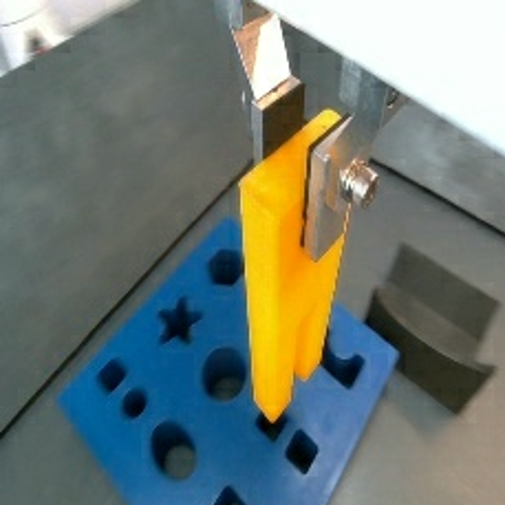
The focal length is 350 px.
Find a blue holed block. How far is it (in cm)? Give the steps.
Location: (155, 406)
Edge pixels: (122, 329), (329, 492)
Apparent size = sqrt((329 - 122)**2 + (492 - 329)**2) = 263 px
Physical size ~ 22.7 cm
Distance from the camera = focal length * physical size / apparent size = 350 * 22.7 / 263 = 30.2 cm
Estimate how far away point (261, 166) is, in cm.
13.5
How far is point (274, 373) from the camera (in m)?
0.202
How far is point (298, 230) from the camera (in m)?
0.139
